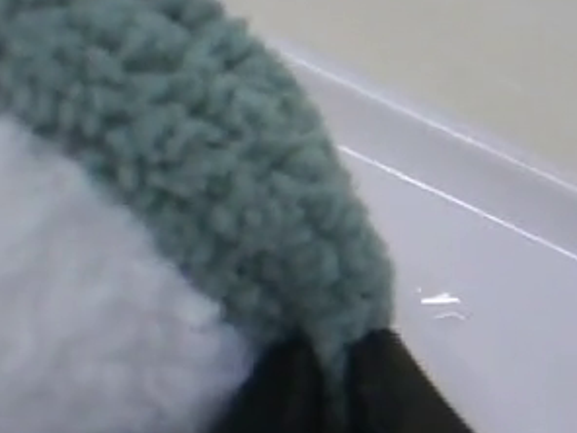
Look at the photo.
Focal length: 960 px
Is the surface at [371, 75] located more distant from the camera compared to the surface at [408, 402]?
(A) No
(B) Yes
B

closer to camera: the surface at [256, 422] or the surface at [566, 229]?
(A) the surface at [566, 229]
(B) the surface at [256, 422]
B

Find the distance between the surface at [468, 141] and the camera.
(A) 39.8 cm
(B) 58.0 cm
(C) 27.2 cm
C

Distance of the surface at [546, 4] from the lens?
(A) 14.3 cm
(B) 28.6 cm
B

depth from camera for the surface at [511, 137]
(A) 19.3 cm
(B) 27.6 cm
B

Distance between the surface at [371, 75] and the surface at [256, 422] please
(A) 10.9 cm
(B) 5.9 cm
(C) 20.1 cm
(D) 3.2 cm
C

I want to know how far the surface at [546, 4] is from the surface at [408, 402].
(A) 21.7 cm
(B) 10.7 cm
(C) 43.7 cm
A

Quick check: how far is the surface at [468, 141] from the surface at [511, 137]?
1.3 cm.

